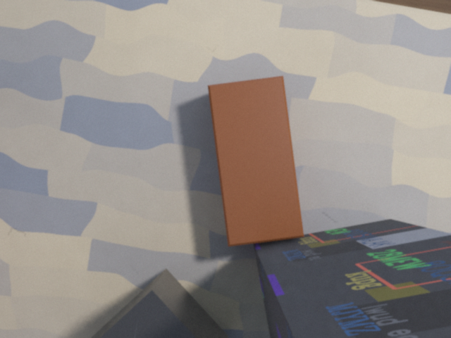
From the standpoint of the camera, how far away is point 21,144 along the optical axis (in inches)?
11.35

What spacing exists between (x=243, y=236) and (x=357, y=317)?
5.54 inches

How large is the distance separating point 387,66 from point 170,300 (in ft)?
0.46

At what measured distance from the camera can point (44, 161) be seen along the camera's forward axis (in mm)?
288

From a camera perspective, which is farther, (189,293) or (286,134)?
(189,293)

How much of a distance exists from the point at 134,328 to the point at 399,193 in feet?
0.43

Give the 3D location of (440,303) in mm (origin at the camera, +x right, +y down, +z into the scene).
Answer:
(40, 25, 123)

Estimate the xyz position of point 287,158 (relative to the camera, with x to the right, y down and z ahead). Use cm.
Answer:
(2.5, -0.4, 26.3)

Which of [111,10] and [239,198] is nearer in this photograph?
[239,198]

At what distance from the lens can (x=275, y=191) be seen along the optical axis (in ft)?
0.86

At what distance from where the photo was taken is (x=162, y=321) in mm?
231

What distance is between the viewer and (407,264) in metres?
0.17

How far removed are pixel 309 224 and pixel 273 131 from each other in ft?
0.16

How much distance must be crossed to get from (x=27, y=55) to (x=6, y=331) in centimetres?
12.2

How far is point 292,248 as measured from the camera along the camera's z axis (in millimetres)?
246

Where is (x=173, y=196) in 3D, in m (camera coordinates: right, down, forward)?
(-0.023, 0.012, 0.288)

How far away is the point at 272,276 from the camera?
0.621ft

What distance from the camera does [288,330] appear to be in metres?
0.13

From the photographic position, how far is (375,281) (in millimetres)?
155

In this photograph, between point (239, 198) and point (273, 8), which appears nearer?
point (239, 198)

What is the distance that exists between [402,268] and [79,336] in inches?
6.73
